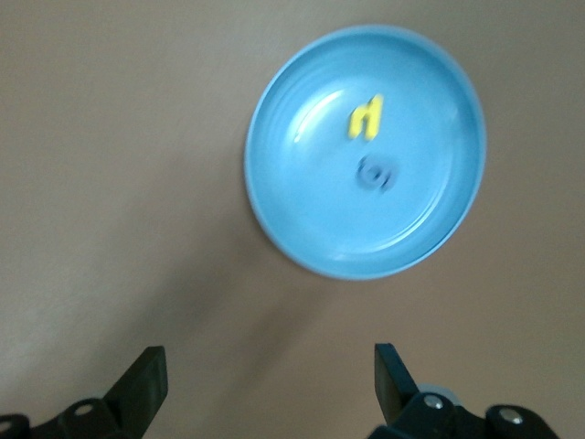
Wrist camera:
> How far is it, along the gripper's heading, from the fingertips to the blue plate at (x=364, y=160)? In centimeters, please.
approximately 14.6cm
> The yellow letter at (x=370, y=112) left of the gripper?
no
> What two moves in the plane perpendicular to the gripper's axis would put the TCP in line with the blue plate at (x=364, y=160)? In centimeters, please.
right 7.1cm, up 9.4cm
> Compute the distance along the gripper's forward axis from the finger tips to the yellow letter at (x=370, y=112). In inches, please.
approximately 5.4in
